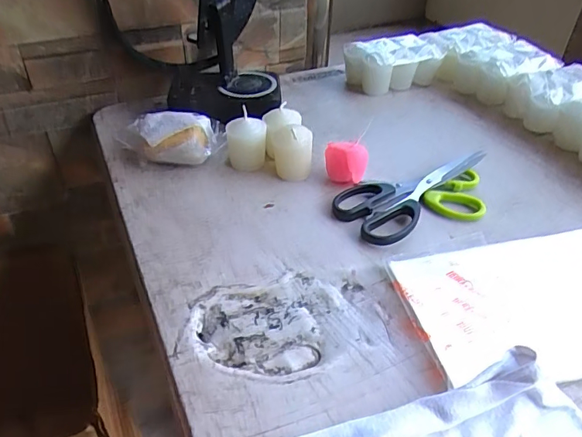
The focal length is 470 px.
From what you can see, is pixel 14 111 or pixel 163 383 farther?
pixel 163 383

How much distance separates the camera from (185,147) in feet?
1.430

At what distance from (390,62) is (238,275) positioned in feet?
1.126

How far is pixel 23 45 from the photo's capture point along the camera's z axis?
531 mm

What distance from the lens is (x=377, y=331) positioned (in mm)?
320

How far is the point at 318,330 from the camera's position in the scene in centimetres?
32.3

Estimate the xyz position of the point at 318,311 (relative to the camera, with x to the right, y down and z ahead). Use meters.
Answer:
(0.019, 0.066, 0.335)

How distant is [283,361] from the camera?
0.306 m

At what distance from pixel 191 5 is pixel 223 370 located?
1.352ft

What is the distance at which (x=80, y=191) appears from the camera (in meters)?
0.657

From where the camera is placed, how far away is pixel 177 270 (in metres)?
0.361

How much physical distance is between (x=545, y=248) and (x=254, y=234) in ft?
0.750

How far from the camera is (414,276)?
34.2 centimetres

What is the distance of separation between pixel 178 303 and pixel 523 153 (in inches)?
14.83

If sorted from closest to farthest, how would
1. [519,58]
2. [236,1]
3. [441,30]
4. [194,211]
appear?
[194,211], [236,1], [519,58], [441,30]

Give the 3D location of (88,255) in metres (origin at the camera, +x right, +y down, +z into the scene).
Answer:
(-0.304, 0.055, 0.703)

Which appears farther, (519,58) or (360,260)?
(519,58)

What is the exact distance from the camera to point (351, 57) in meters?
0.586

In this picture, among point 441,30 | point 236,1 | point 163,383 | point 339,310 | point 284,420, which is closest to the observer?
point 284,420

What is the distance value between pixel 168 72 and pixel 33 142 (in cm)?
19.2

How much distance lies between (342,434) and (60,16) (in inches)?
20.79

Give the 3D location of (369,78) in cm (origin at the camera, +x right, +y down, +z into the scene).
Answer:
(9.6, -17.1, 57.1)

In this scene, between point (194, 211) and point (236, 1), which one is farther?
point (236, 1)
